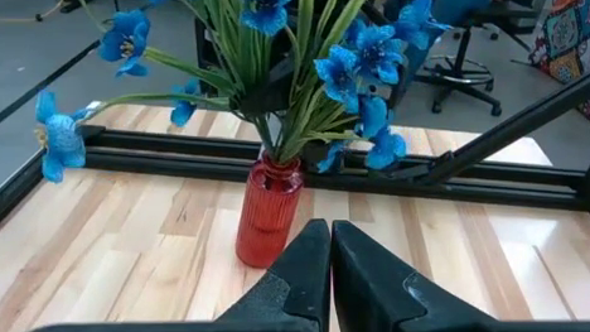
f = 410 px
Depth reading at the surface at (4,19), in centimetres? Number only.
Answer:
347.0
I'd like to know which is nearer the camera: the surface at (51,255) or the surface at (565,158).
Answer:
surface at (51,255)
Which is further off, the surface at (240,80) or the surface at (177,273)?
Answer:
surface at (177,273)
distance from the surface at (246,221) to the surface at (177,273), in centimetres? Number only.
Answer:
9.2
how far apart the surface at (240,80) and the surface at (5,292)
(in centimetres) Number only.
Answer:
32.1
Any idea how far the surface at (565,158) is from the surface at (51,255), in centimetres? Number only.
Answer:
241.3
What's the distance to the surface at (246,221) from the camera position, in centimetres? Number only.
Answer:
40.7
